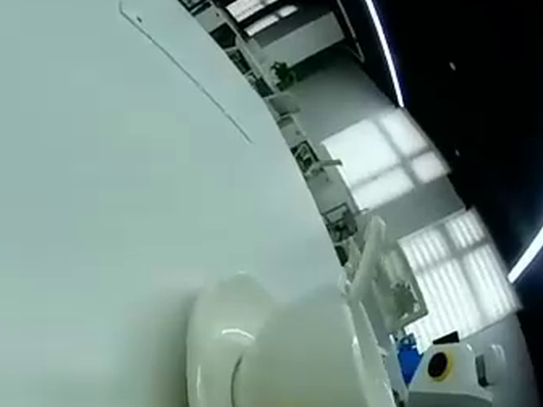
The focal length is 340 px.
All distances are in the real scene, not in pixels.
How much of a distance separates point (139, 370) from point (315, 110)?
660.0 cm

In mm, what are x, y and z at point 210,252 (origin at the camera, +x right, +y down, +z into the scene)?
(-39, 31, 214)

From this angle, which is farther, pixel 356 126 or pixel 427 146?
pixel 356 126

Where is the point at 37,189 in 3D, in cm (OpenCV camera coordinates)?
(-8.6, -0.9, 10.6)

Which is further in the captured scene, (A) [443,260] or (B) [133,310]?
(A) [443,260]

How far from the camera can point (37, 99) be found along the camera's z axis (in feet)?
0.424

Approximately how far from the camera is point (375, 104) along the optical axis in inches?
234.02

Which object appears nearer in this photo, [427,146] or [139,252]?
[139,252]

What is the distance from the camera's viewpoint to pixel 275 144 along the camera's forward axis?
31.62 inches

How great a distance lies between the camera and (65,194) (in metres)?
0.119

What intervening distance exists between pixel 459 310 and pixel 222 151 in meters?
4.690

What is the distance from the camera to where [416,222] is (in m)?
4.891

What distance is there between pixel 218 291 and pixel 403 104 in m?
6.258

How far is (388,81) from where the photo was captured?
5780 millimetres

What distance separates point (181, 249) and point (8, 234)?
10.5 centimetres

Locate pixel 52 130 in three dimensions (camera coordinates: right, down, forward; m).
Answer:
(-0.096, -0.038, 0.130)

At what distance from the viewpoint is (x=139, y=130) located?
0.209m

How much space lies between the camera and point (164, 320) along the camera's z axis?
136mm

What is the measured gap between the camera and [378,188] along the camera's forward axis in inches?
212.64

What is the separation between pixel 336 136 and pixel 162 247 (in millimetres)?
6148

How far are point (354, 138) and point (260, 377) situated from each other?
6.104m

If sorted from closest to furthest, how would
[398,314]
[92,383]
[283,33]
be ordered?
1. [92,383]
2. [398,314]
3. [283,33]

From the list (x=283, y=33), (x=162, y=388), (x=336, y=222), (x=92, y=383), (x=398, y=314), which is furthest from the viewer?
(x=283, y=33)
